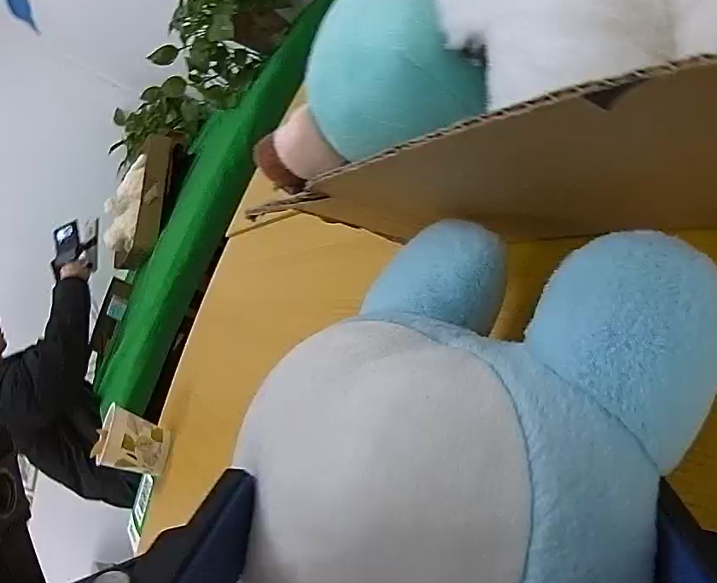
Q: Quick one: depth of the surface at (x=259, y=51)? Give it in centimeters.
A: ~120.5 centimetres
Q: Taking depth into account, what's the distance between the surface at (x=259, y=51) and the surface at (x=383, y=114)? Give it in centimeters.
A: ~119.4 centimetres
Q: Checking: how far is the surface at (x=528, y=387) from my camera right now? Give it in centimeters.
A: ~8.9 centimetres
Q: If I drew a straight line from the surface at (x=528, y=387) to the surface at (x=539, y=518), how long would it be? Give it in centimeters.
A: ~2.4 centimetres
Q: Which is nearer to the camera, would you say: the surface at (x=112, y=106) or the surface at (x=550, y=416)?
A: the surface at (x=550, y=416)
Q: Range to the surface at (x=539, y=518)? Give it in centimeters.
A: ~7.7 centimetres
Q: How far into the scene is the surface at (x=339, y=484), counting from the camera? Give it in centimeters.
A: ~8.8 centimetres
